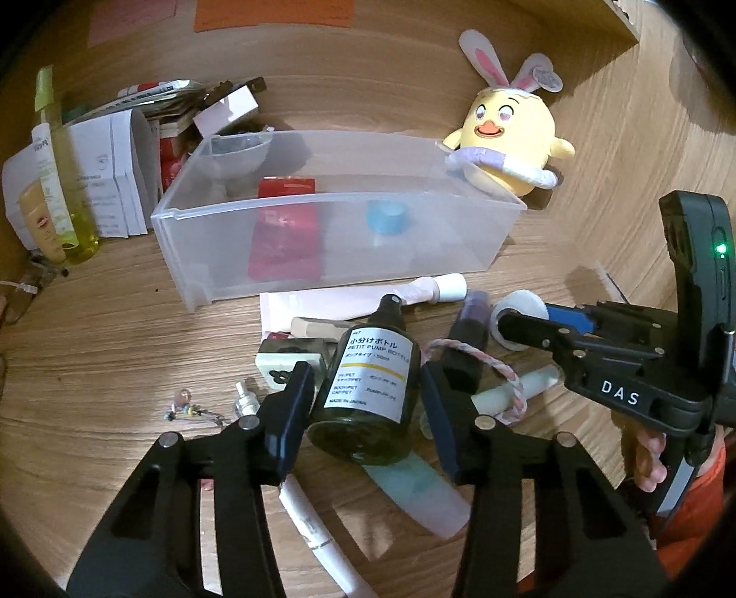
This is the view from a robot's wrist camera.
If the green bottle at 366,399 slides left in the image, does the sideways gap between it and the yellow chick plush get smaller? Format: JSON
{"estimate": "no"}
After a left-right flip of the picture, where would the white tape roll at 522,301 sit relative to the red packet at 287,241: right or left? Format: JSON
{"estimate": "left"}
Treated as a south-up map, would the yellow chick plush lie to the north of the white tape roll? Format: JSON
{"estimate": "no"}
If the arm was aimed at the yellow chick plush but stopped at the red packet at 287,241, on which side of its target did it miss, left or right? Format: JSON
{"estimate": "left"}
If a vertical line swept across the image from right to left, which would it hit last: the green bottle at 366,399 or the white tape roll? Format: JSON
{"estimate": "the green bottle"}
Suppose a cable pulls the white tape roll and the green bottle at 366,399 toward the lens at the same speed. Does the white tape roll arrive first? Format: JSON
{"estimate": "no"}
